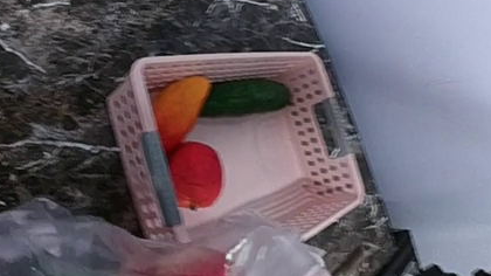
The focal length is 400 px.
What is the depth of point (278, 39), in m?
0.634
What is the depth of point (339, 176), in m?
0.520
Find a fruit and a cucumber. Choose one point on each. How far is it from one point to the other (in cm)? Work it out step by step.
Fruit: at (179, 104), depth: about 39.4 cm
Cucumber: at (233, 98), depth: about 47.5 cm
Offset in the image plane: about 5.5 cm
Depth offset = 47.5 - 39.4 = 8.1 cm
Straight-line distance = sqrt(offset in the image plane^2 + depth offset^2) = sqrt(5.5^2 + 8.1^2) = 9.8 cm
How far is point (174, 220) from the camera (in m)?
0.314
